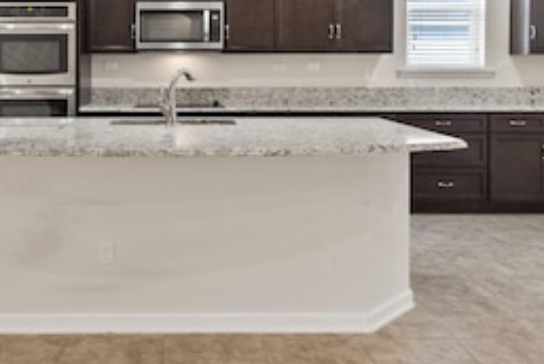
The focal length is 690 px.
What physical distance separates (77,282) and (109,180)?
1.56 ft

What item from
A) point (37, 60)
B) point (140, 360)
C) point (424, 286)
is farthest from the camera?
point (37, 60)

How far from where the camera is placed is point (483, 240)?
4.97 m

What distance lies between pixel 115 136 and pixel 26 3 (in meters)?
3.14

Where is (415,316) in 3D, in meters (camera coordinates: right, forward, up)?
(0.67, 3.37, -0.62)

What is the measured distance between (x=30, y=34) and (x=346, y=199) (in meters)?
3.46

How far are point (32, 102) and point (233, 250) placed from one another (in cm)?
303

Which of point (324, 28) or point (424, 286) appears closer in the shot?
point (424, 286)

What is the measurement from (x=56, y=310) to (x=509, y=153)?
401 centimetres

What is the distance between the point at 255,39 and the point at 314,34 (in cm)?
50

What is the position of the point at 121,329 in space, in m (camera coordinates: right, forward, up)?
(-0.67, 3.10, -0.64)

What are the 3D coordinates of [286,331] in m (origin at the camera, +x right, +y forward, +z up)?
(0.06, 3.13, -0.65)

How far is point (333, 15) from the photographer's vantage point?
5813 millimetres

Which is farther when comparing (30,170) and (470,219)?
(470,219)

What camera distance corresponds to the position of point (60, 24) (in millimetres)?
5404

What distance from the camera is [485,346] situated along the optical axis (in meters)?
3.03

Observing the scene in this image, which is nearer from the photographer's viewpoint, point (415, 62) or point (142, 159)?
point (142, 159)

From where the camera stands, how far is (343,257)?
10.3 feet

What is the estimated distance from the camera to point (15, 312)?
122 inches

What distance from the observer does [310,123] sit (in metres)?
3.46

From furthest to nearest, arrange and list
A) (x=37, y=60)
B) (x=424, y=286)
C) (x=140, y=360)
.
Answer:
(x=37, y=60) > (x=424, y=286) > (x=140, y=360)

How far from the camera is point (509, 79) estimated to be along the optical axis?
20.6ft

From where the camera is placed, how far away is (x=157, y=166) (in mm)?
3014
